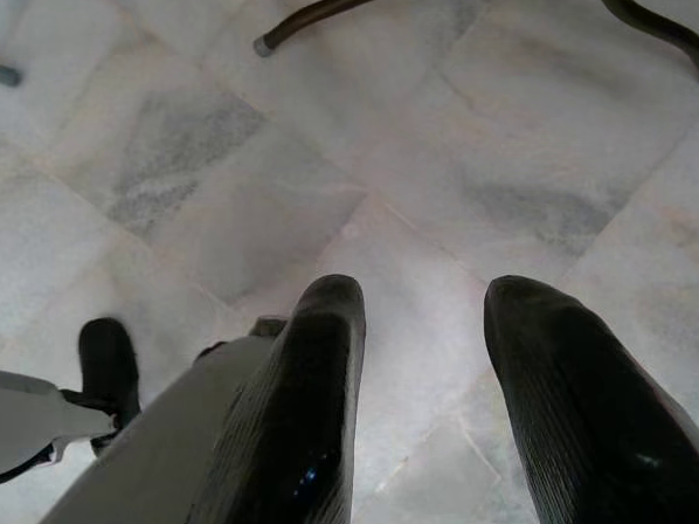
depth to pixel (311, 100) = 68.1 centimetres
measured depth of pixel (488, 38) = 67.5 centimetres
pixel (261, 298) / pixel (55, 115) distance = 41.4 centimetres
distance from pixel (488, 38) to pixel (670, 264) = 41.1 centimetres
